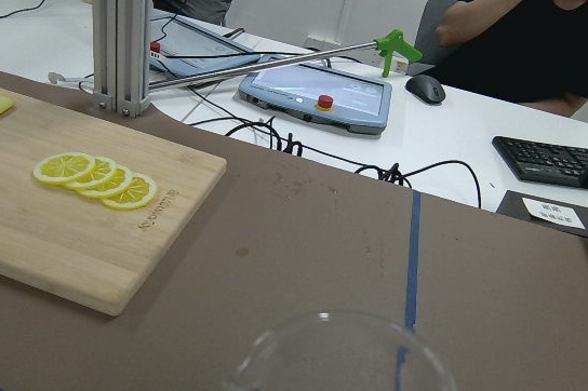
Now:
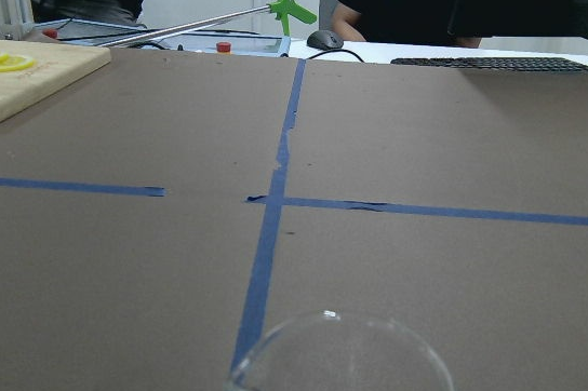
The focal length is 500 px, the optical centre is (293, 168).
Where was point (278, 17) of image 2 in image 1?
[382, 54]
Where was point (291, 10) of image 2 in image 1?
[398, 48]
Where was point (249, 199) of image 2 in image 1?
out of view
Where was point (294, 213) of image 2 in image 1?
out of view
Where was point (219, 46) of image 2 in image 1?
[321, 102]
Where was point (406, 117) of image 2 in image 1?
[529, 352]
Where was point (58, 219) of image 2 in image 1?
out of view
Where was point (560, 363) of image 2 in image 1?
out of view
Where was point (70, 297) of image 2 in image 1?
out of view
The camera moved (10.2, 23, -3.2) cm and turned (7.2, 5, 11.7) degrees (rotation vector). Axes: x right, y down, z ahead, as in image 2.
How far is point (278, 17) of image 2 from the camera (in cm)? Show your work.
Same point in image 1: (382, 54)
Lens distortion: small
Without the rotation = (382, 54) rotated by (-7.2, -5, -11.7) degrees = (319, 108)
Disparity in y = 108 − 17 = 91 px
Pixels from centre = 108 − 168 = -60 px
Depth = (focal length × move down − pixels from centre × move ahead) ÷ disparity = (500 × 23 − (-60) × (-3.2)) ÷ 91 = (11500 − 192) ÷ 91 = 11308 ÷ 91 = 124.3 cm
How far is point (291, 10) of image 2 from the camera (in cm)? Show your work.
Same point in image 1: (398, 48)
Lens distortion: small
Without the rotation = (398, 48) rotated by (-7.2, -5, -11.7) degrees = (332, 100)
Disparity in y = 100 − 10 = 90 px
Pixels from centre = 100 − 168 = -68 px
Depth = (focal length × move down − pixels from centre × move ahead) ÷ disparity = (500 × 23 − (-68) × (-3.2)) ÷ 90 = (11500 − 217.6) ÷ 90 = 11282.4 ÷ 90 = 125.4 cm
